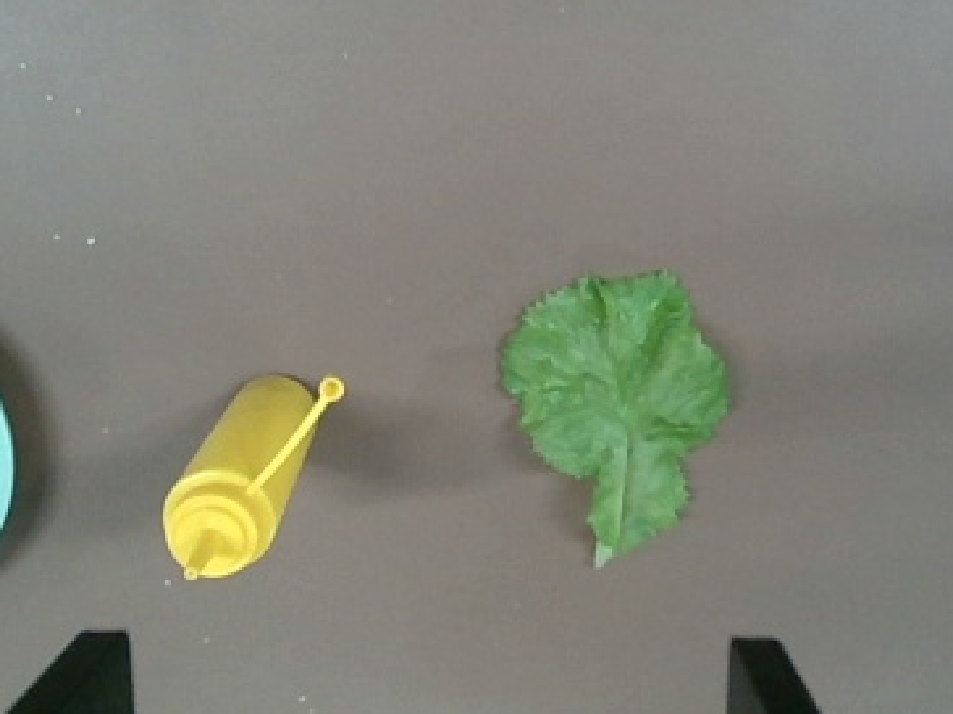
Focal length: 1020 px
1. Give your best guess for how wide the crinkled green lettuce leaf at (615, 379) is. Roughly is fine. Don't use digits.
one hundred ten millimetres
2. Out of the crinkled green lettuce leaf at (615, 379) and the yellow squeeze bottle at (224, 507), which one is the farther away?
the crinkled green lettuce leaf
